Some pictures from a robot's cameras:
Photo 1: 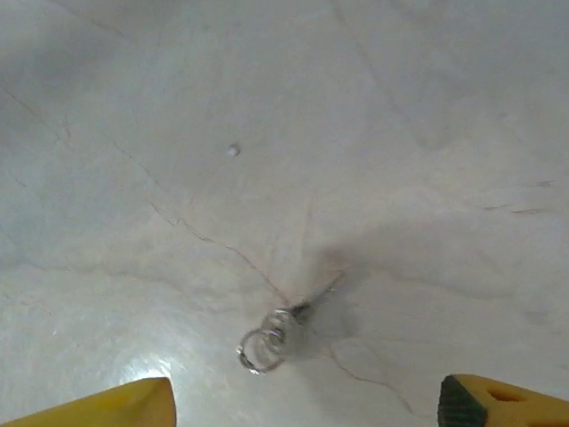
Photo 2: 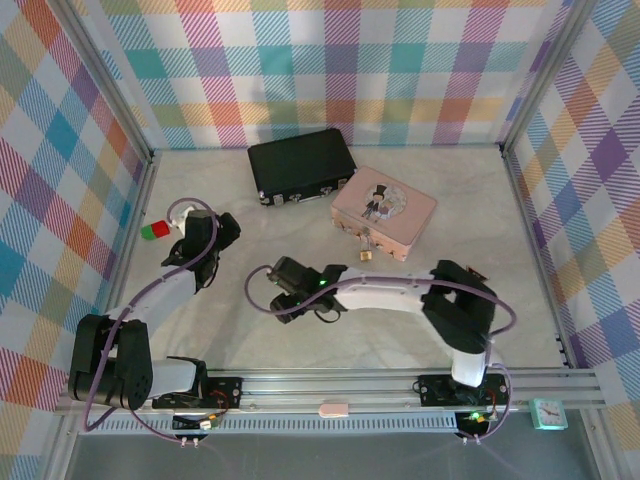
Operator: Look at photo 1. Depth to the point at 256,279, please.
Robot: Close to 14.8 cm.
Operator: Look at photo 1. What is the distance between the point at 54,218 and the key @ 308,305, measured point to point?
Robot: 9.7 cm
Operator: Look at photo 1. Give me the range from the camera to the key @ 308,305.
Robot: The depth is 14.4 cm.
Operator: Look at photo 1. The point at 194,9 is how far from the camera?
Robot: I'd say 16.1 cm.
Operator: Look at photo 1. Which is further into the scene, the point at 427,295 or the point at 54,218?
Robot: That would be the point at 54,218.
